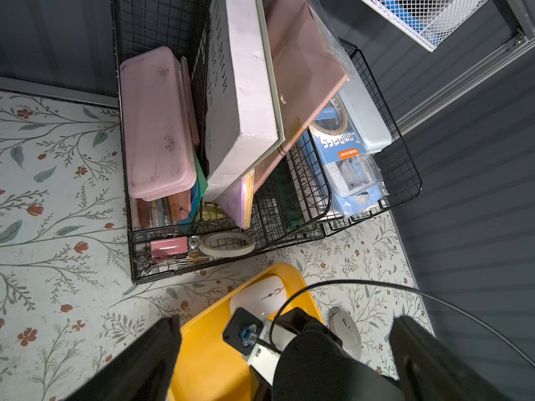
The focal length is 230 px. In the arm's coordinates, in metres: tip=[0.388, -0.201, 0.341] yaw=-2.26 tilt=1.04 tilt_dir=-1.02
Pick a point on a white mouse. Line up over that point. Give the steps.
White mouse: pixel (261, 298)
Spot straight below the gripper: (178, 327)
Error right in the picture ≈ 0.120 m
Error up in the picture ≈ 0.041 m
Picture right, in the arm's axes = (cos(yaw), sin(yaw)) = (cos(-2.26), sin(-2.26)) = (-0.636, -0.772)
Picture up, in the arm's axes = (-sin(yaw), cos(yaw)) = (0.772, -0.636)
Move = error right × picture right + error up × picture up = 0.120 × (-0.636, -0.772) + 0.041 × (0.772, -0.636) = (-0.045, -0.119) m
Goal = tip + move = (0.388, -0.201) + (-0.045, -0.119) = (0.343, -0.320) m
Length of the move = √((-0.045)² + (-0.119)²) = 0.127 m
Already lined up (within 0.02 m)? 0.127 ≥ 0.02, so no
